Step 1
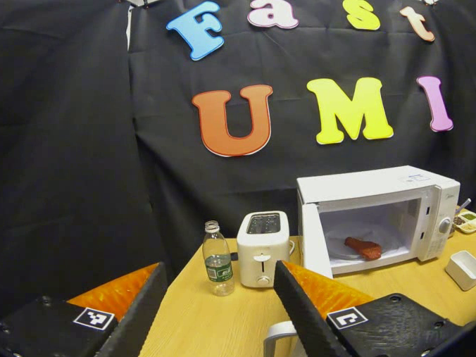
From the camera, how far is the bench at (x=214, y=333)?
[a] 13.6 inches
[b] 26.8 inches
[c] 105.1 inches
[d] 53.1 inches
a
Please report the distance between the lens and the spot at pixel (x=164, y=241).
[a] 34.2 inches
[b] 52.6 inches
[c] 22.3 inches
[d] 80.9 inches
a
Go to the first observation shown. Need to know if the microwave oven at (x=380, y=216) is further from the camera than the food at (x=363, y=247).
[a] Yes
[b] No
a
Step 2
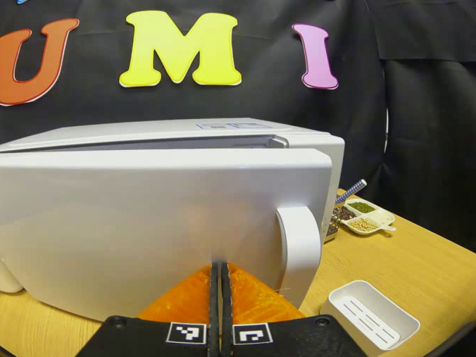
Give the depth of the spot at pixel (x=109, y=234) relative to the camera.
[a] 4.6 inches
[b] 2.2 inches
a
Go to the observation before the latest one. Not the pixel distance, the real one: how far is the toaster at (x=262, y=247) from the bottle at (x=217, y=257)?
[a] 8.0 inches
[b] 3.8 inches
b
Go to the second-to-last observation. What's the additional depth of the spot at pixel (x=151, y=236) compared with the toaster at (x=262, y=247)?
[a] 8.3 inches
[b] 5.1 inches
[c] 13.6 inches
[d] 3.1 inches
c
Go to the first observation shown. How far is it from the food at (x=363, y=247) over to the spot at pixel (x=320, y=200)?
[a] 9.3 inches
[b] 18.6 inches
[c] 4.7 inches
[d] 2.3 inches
a
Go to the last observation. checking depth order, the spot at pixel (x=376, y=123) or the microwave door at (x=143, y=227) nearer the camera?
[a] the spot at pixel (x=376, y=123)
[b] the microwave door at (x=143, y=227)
b
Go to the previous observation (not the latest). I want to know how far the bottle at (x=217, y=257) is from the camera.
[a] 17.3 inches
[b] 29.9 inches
a
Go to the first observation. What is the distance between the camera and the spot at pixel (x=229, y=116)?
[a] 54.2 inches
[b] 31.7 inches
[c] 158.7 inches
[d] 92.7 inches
b
